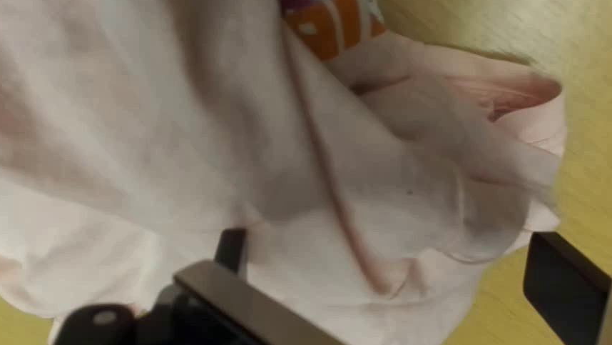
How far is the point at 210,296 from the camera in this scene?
0.11 m

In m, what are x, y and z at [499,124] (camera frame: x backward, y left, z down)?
(-0.232, -0.084, -0.021)

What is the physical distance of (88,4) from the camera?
0.15 metres

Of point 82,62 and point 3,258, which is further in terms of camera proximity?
point 3,258

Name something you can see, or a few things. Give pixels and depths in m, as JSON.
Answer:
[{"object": "peach shirt", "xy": [174, 94], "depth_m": 0.155}]

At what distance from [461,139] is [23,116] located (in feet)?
0.54

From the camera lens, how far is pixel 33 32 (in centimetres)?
15.4

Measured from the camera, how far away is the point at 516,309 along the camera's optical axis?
297 millimetres

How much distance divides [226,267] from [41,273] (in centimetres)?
18.2

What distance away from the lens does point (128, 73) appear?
0.16 m

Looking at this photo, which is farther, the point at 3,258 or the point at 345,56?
the point at 3,258

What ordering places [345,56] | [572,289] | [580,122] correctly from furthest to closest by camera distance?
[580,122], [345,56], [572,289]

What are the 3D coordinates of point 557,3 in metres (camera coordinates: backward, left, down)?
(-0.226, -0.106, -0.072)

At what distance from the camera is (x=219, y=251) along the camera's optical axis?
0.14 meters

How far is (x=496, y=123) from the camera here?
0.23 m

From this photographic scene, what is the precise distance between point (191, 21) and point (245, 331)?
99mm

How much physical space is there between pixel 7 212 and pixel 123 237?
71 mm

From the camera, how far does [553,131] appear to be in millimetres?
236
